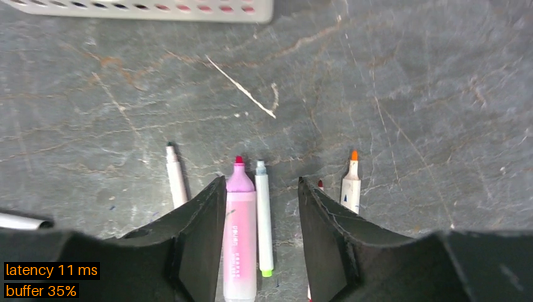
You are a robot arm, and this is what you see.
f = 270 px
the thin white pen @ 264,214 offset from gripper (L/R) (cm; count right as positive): +0.1
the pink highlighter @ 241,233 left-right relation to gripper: left
